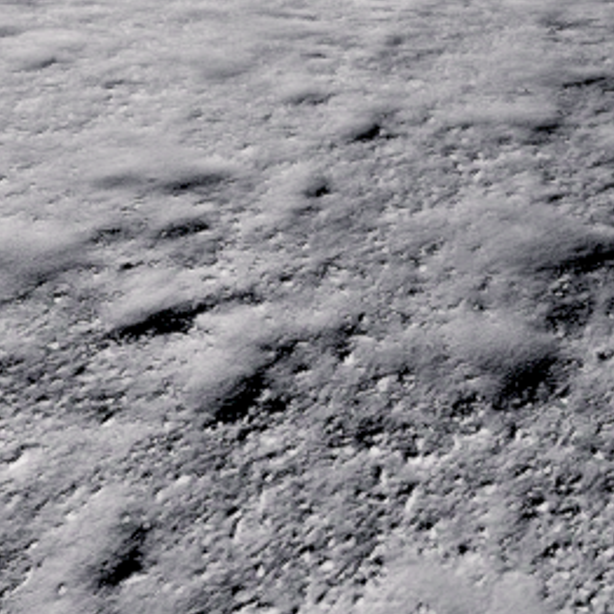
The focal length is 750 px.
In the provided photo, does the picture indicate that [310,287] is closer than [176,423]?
No

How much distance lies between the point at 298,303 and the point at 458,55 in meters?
5.73

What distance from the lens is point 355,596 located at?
470cm

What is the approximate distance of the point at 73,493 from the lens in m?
5.27

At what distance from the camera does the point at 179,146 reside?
828cm

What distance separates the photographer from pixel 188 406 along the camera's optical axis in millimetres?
5786

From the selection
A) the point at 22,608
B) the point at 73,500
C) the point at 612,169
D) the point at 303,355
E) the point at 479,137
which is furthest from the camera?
the point at 479,137

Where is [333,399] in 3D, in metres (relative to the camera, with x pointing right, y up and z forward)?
(0.23, -0.66, 5.78)

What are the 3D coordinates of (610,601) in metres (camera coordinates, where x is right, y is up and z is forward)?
(1.83, -1.73, 4.57)

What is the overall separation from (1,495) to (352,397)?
233cm

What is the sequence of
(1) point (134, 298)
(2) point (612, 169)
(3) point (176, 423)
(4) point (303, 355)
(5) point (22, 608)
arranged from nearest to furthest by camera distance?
1. (5) point (22, 608)
2. (3) point (176, 423)
3. (4) point (303, 355)
4. (1) point (134, 298)
5. (2) point (612, 169)

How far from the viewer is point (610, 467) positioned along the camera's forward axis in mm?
5235

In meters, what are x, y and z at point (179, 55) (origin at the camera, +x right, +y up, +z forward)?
(-1.66, 3.35, 9.89)

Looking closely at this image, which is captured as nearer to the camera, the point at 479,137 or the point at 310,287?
the point at 310,287

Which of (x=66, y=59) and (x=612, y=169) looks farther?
(x=66, y=59)

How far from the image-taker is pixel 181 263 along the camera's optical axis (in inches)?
272

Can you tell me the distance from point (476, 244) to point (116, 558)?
4040 millimetres

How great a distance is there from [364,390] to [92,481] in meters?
1.92

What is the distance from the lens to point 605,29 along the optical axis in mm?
11226

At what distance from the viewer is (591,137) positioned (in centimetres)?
864

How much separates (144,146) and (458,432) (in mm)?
4736

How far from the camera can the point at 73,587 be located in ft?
15.9

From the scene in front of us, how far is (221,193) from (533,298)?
328 centimetres
